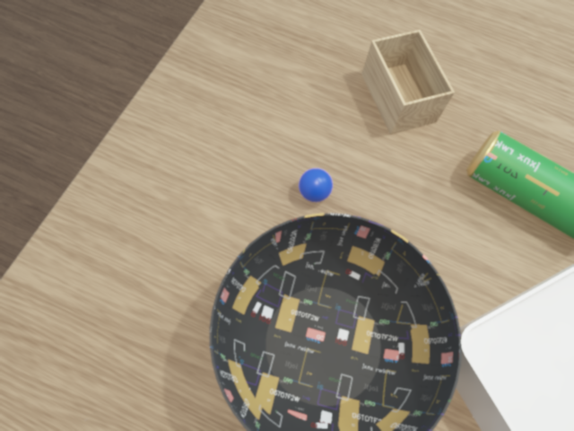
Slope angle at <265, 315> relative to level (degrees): 39 deg
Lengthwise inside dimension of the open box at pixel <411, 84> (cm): 8.0 centimeters
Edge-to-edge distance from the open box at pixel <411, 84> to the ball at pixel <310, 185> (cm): 9.5 centimeters
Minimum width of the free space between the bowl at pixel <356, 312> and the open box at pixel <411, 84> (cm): 14.4 centimeters
